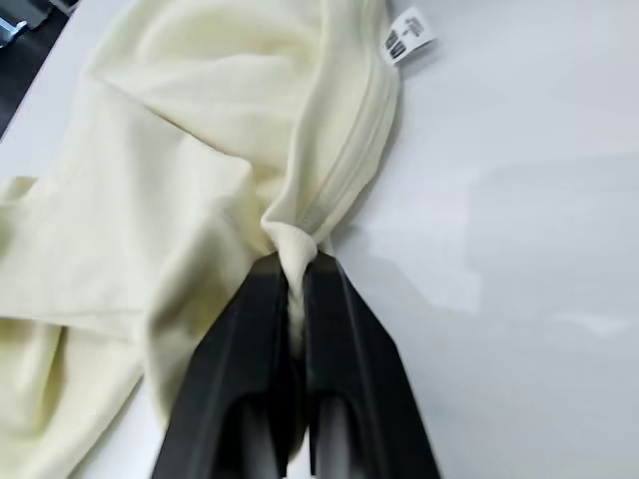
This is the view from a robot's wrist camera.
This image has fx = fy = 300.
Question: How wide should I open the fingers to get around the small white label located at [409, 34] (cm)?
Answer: 1.8 centimetres

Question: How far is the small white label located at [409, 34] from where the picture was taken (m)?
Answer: 0.109 metres

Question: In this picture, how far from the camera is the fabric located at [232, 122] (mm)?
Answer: 112 millimetres

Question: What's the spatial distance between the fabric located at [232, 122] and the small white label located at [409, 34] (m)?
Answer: 0.072 metres

